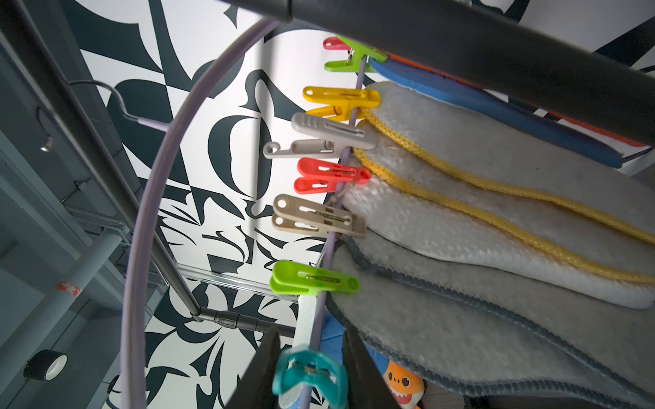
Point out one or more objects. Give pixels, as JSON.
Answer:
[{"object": "teal peg", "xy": [308, 375]}]

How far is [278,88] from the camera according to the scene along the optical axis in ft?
1.253

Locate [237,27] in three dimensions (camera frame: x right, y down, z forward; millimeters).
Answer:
(-111, -240, 329)

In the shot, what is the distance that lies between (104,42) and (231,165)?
0.262m

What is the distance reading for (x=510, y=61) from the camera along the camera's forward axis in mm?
90

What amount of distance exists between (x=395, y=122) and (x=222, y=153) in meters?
0.434

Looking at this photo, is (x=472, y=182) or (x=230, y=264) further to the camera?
(x=230, y=264)

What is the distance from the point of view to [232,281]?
36.05 inches

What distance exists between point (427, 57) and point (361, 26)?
29mm

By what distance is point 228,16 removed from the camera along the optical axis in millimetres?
321

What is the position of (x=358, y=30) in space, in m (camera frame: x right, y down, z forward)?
(0.017, -0.064, 0.089)

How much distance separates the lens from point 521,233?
0.448 feet

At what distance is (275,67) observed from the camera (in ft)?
1.185

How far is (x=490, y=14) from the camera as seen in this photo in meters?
0.087

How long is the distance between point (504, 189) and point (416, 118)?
6.9 cm

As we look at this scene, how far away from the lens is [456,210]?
0.139m

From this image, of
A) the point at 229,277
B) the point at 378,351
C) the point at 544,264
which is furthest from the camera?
the point at 229,277

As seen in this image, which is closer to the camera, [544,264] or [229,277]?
[544,264]
